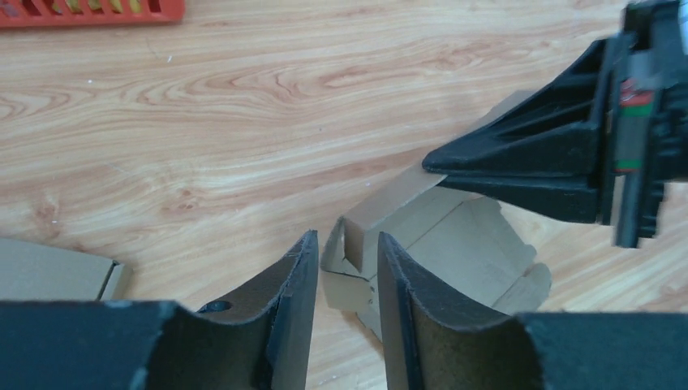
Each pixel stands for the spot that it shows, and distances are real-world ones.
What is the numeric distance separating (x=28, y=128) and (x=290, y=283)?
293 mm

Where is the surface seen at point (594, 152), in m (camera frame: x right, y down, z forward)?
(0.096, -0.018, 0.137)

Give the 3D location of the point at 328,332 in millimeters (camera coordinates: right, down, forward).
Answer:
(-16, 98, 255)

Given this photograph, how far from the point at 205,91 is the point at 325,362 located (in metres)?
0.242

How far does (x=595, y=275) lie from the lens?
31.8 cm

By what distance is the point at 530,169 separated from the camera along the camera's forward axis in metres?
0.156

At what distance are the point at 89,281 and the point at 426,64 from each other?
34.2 centimetres

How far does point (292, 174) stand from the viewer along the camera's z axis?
11.50 inches

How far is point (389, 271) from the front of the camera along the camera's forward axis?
103mm

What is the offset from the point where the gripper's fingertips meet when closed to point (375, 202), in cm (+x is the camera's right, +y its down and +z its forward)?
(1.4, -1.5, 3.0)

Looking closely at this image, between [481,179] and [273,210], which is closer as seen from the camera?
[481,179]

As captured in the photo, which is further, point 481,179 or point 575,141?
point 481,179

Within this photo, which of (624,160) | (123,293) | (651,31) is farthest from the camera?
(123,293)

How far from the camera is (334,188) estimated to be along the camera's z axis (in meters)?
0.296

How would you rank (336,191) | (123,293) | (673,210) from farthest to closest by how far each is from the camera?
(673,210) → (336,191) → (123,293)

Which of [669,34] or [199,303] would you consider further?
[199,303]

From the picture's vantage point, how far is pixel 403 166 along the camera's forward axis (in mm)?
317

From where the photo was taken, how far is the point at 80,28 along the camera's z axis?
29.9cm

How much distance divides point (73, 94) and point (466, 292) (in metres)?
0.354

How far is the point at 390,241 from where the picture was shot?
0.132m

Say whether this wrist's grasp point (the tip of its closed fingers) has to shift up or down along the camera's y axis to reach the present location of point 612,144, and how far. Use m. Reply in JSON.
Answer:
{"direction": "up", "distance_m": 0.038}

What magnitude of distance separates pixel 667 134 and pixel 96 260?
0.298 m

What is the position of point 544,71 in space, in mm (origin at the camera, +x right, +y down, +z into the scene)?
(224, -146, 400)

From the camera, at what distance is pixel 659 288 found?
32.7 centimetres

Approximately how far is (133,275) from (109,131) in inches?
4.64

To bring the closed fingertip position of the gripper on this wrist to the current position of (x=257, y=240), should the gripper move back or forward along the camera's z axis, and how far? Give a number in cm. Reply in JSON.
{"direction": "forward", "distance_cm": 11.8}

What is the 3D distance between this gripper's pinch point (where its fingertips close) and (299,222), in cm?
13.6
